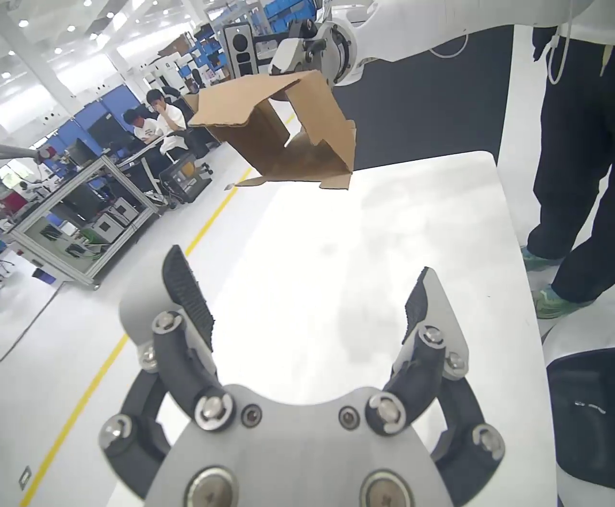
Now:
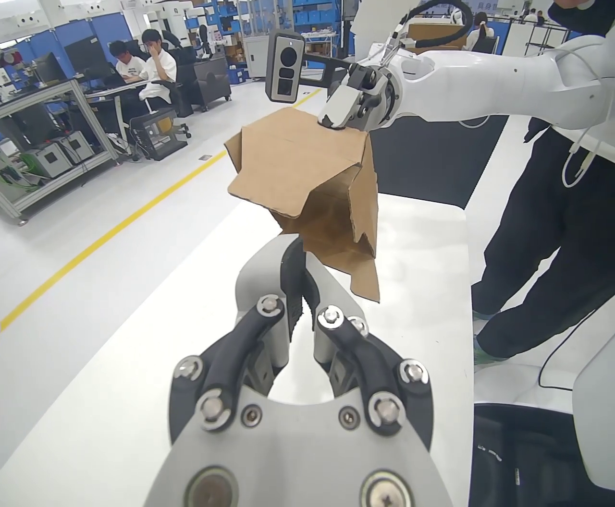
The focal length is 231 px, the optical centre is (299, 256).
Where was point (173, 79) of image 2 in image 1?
[183, 127]
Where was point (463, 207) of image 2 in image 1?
[497, 149]
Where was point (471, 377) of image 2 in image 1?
[534, 325]
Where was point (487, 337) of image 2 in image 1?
[564, 283]
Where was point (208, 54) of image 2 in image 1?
hidden
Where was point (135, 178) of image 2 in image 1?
[176, 223]
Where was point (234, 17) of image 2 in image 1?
[219, 51]
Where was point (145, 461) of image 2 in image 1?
hidden
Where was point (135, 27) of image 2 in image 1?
[139, 92]
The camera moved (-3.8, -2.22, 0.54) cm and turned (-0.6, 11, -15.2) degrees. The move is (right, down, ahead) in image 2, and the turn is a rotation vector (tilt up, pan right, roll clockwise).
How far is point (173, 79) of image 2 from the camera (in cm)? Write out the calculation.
In image 1: (183, 127)
Lens distortion: too large to triangulate
Depth ≈ 257.3 cm
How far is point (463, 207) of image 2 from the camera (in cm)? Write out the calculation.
In image 1: (497, 149)
Lens distortion: too large to triangulate
Depth ≈ 110.9 cm
